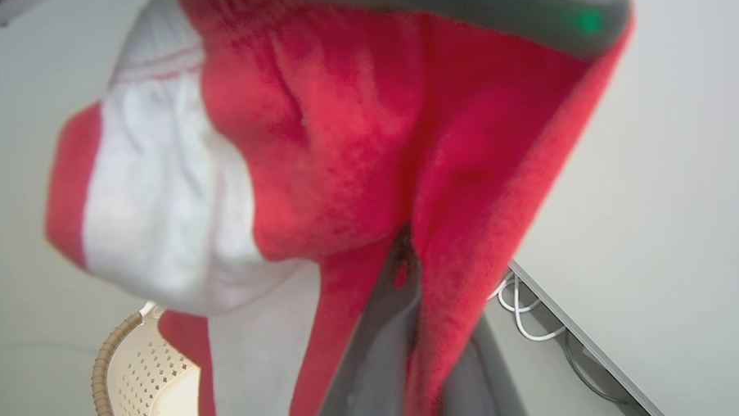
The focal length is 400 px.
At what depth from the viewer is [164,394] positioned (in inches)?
18.98

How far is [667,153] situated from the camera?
0.444 m

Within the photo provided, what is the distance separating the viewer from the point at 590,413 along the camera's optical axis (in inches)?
23.34

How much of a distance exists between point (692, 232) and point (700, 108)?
0.152 meters

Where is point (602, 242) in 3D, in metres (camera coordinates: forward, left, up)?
(0.541, -0.339, -0.051)

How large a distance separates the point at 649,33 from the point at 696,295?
0.334 metres

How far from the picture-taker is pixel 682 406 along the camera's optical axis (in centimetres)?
50.0

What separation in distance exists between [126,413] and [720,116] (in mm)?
693

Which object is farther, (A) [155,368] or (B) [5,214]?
(B) [5,214]

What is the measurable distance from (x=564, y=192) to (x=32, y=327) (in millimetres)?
721

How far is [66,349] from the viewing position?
511 mm

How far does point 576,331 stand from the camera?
61.5 centimetres

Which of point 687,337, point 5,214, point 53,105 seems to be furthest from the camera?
point 53,105

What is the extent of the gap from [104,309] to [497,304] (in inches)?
23.52

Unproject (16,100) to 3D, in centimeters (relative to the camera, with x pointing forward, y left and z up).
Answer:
(77.3, 62.2, 19.1)

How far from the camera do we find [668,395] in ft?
1.683

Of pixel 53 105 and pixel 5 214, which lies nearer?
pixel 5 214

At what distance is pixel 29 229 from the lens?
2.015ft

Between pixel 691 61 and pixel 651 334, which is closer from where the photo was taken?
pixel 691 61

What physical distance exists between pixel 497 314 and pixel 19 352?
0.657m

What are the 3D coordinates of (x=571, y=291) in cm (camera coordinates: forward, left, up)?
(60.4, -32.5, -13.6)

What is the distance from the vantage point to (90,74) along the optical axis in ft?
2.871

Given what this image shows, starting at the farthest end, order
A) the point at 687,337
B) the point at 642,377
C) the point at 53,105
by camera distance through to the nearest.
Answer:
the point at 53,105 → the point at 642,377 → the point at 687,337
